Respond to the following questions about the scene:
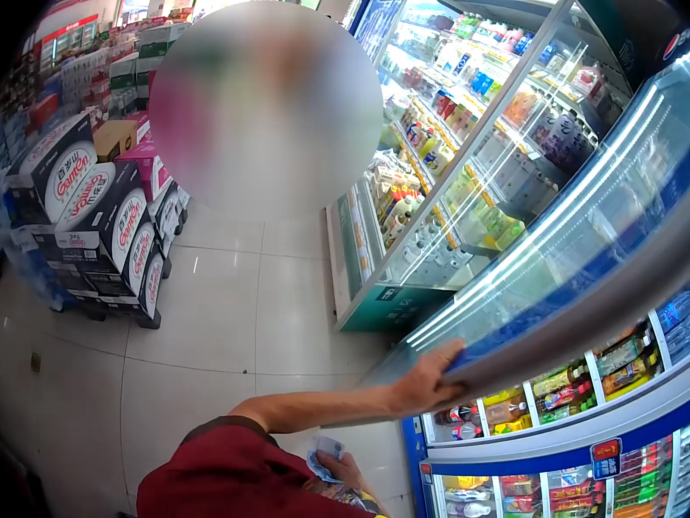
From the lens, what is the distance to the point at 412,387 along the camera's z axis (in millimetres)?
344

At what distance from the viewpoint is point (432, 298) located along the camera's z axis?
4.073 feet

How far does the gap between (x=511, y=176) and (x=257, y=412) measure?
0.986m

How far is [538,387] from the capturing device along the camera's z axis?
0.676 meters

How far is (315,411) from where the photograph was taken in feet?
1.141

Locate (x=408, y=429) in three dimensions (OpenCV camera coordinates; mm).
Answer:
(322, 897, 1149)

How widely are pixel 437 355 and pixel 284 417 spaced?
0.256m

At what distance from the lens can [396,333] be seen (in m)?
1.458

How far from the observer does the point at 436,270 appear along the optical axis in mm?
1105

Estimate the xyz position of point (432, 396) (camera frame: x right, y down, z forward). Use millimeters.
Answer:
(126, 200, 333)

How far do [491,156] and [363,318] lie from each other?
0.941 meters

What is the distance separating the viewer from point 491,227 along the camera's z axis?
0.882 meters

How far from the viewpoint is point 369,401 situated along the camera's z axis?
353mm

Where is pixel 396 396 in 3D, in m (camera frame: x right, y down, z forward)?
(0.075, 0.204, 0.350)

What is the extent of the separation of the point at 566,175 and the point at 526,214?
239mm

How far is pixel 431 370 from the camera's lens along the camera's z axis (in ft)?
1.141
